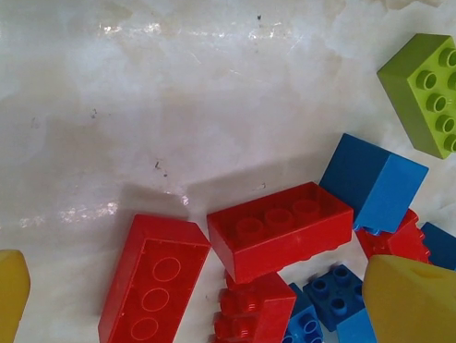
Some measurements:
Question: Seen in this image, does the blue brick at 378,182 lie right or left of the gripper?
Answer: Right.

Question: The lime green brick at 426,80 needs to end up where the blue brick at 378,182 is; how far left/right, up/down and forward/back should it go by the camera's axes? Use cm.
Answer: Left: 2.8 cm; down: 5.0 cm; back: 0.8 cm.

